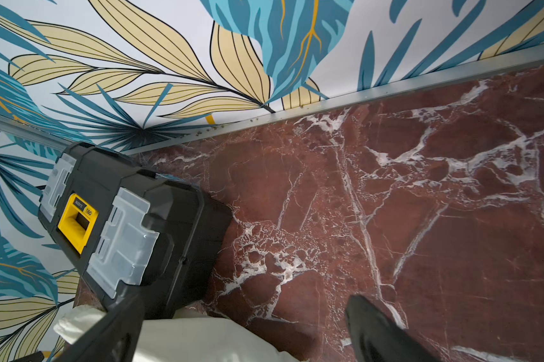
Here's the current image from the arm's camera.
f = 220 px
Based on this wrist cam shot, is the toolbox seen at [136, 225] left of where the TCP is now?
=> Yep
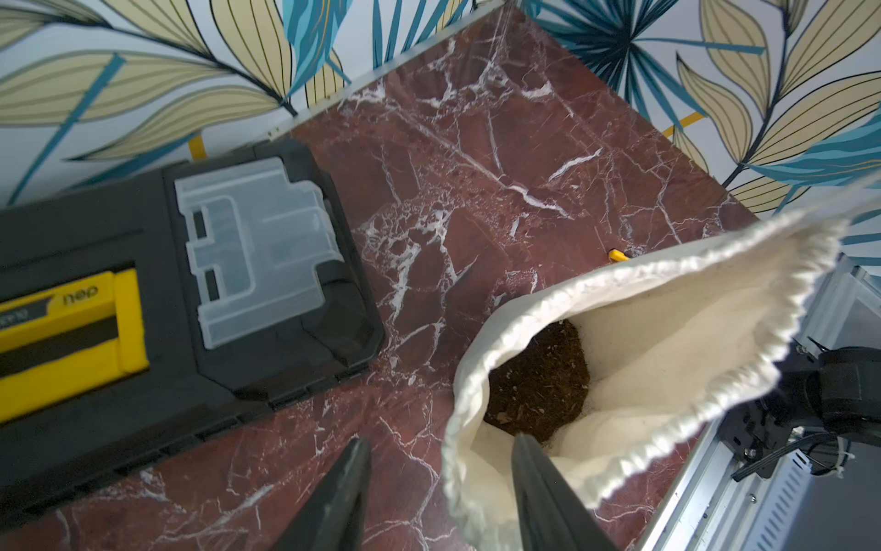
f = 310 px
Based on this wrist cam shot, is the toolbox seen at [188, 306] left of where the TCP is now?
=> Yep
